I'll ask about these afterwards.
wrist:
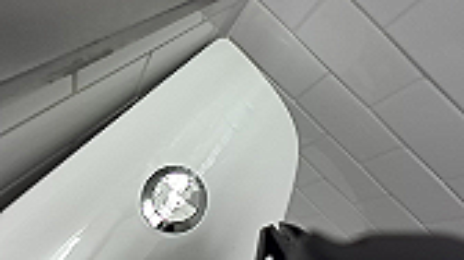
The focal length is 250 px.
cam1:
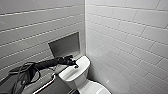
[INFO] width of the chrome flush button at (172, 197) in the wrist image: 5.7 centimetres
